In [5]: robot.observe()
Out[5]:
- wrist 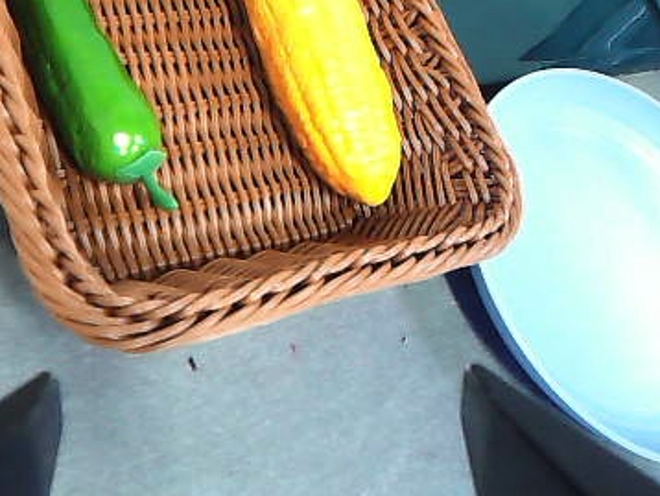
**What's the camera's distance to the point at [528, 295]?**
About 16.0 inches

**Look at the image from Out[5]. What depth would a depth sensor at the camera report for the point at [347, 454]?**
About 13.1 inches

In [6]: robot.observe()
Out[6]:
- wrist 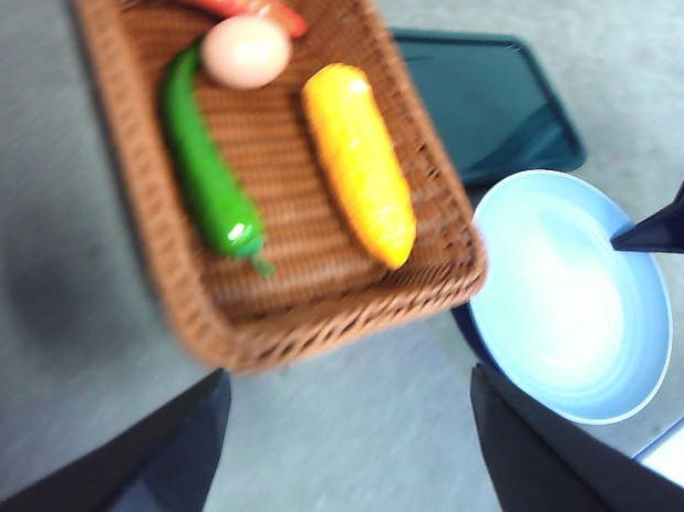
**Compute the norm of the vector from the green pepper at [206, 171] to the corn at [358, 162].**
About 3.7 inches

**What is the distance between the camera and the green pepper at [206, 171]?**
About 11.2 inches

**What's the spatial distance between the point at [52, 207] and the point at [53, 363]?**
About 3.5 inches

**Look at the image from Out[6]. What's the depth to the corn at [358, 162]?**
About 12.5 inches

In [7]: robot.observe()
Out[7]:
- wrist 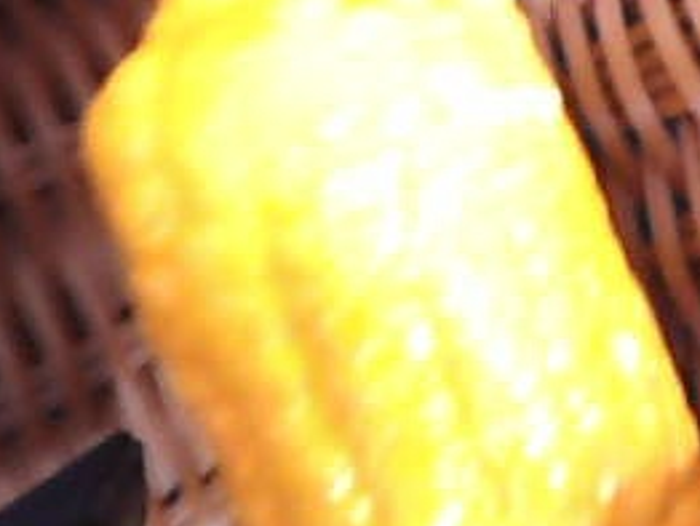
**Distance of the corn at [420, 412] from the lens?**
About 4.1 inches

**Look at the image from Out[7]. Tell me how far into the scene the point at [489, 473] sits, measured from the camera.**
About 4.1 inches

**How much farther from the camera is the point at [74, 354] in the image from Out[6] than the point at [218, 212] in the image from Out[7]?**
6.2 inches

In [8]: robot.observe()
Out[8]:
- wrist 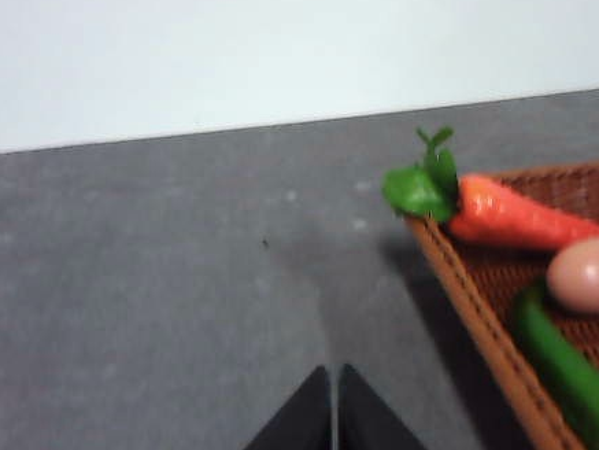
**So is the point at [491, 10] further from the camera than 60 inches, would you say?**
No

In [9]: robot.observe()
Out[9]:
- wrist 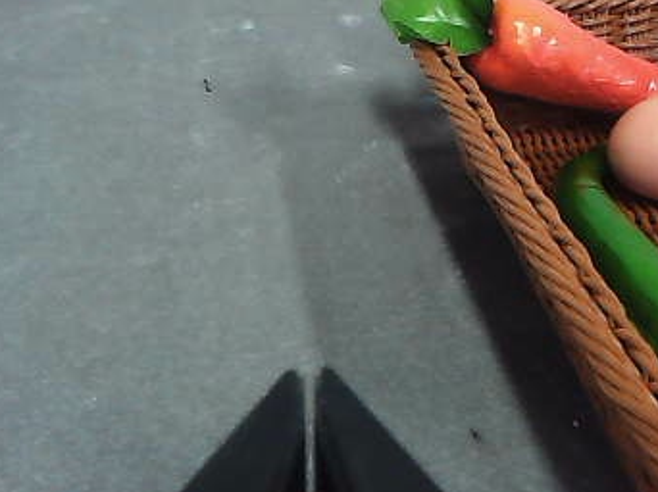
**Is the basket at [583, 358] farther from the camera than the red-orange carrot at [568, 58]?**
No

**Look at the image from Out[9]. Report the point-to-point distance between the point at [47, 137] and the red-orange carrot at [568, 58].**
About 9.8 inches

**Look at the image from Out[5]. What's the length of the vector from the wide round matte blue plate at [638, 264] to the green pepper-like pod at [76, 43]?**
About 12.1 inches

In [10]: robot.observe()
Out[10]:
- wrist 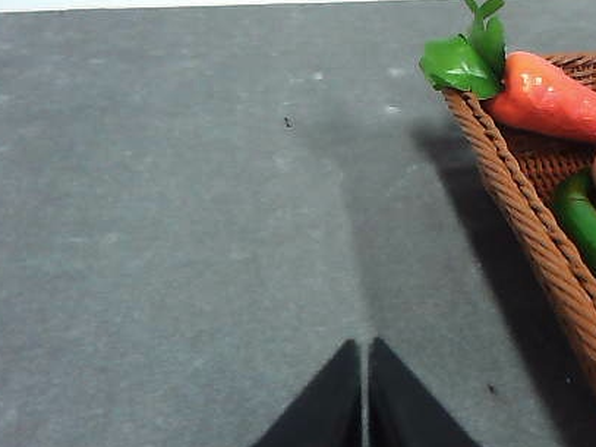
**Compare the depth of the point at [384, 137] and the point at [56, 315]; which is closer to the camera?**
The point at [56, 315]

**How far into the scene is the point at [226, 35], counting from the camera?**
About 25.3 inches

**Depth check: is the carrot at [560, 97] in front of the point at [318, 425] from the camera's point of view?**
No

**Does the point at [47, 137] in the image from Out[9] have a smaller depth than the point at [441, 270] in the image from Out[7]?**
No

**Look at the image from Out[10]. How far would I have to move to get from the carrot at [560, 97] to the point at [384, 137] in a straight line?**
About 5.3 inches

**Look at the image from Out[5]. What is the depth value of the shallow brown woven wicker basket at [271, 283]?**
About 10.2 inches

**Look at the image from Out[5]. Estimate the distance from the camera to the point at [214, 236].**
About 12.8 inches

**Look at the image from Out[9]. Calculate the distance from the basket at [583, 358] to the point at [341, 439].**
About 5.7 inches

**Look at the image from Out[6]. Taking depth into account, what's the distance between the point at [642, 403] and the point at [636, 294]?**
About 4.1 inches

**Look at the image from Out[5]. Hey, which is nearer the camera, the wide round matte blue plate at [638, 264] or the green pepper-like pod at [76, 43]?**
The green pepper-like pod

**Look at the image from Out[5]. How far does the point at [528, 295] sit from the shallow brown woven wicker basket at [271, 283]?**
About 7.2 inches

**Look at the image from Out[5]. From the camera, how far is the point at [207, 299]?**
About 9.8 inches

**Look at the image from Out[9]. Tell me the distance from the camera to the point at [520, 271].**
About 13.7 inches

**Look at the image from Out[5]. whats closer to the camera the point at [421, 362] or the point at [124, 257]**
The point at [124, 257]

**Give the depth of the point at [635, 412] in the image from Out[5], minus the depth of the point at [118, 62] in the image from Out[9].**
-3.6 inches

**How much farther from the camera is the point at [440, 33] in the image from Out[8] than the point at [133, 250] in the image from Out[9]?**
15.0 inches

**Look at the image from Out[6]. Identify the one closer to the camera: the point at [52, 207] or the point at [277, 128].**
The point at [52, 207]

